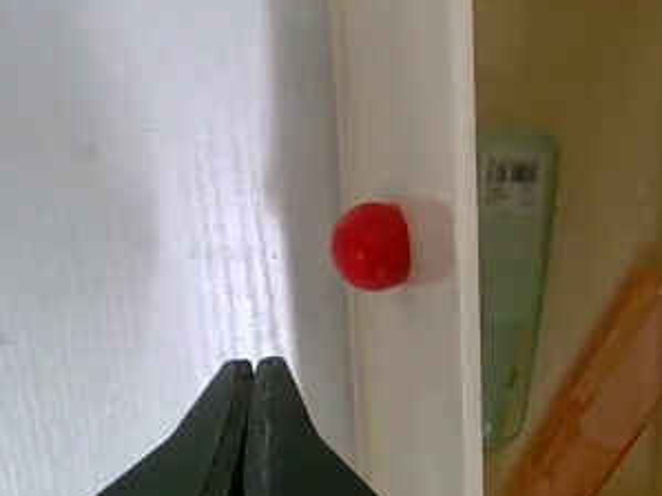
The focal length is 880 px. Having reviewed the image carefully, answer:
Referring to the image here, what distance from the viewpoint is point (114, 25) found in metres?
0.200

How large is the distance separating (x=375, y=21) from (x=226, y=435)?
0.108 metres

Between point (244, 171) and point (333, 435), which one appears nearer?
point (244, 171)

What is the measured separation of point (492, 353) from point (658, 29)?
9.5 centimetres

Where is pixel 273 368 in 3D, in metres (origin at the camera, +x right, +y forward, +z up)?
(-0.009, 0.141, -0.020)

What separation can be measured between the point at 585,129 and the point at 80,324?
5.45 inches

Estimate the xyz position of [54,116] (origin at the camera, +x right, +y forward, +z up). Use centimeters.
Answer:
(-6.4, 20.1, 3.1)

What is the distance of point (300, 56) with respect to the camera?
0.698ft

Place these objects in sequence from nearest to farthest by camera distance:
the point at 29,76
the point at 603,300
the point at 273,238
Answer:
the point at 29,76 < the point at 273,238 < the point at 603,300

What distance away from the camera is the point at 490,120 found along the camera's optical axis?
0.743 feet

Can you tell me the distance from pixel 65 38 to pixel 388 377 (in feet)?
0.353

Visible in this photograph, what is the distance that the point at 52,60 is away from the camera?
199mm

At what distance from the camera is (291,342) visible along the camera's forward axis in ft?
0.746

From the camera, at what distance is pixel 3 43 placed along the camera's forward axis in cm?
19.5

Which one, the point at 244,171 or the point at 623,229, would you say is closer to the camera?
the point at 244,171

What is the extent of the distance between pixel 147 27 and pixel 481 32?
82 mm

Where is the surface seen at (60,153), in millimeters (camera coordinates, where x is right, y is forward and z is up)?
(-63, 203, 22)

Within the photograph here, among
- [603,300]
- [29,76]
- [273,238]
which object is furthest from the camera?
[603,300]

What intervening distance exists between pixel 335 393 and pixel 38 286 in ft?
0.267

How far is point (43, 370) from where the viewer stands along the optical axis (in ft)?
0.696

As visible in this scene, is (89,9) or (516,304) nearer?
(89,9)

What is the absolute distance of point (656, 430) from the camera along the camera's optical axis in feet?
0.840

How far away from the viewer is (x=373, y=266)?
0.179 m
